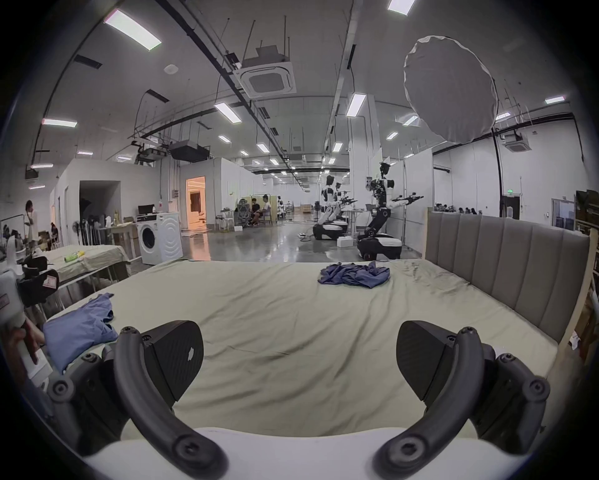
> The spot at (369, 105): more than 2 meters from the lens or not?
Yes.
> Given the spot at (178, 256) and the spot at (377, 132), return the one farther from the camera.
The spot at (377, 132).
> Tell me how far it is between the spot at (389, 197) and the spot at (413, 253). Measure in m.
1.21 meters.
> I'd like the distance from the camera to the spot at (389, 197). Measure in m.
2.33 meters.
